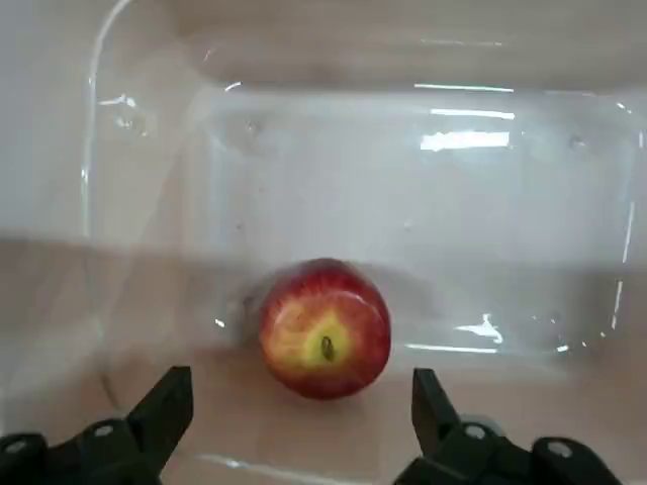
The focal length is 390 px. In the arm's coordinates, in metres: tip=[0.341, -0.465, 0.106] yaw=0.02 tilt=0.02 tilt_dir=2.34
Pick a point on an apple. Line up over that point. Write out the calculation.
Apple: at (327, 328)
Going straight down, the gripper lands at: (311, 336)
Gap right in the image ≈ 0.008 m
Gap up in the image ≈ 0.005 m
Image right, in the arm's axes = (cos(yaw), sin(yaw)) = (cos(0.02), sin(0.02)) = (1.000, 0.020)
Image up, in the arm's axes = (-sin(yaw), cos(yaw)) = (-0.020, 1.000)
Move = gap right * image right + gap up * image up = 0.008 * (1.000, 0.020) + 0.005 * (-0.020, 1.000) = (0.008, 0.005) m
New position = tip + move = (0.341, -0.465) + (0.008, 0.005) = (0.349, -0.460) m
Distance to move = sqrt(0.008^2 + 0.005^2) = 0.009 m
Lined up to begin with (within 0.02 m)? 0.009 < 0.02, so yes
